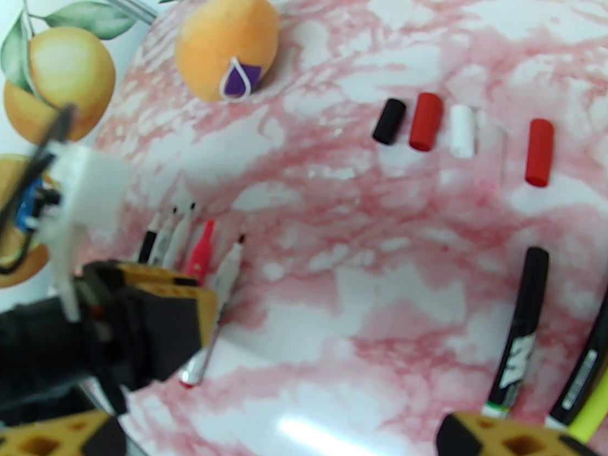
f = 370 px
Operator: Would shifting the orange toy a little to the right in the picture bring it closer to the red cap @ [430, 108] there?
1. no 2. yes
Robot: 2. yes
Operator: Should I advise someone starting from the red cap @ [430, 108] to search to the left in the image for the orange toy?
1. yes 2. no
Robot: 1. yes
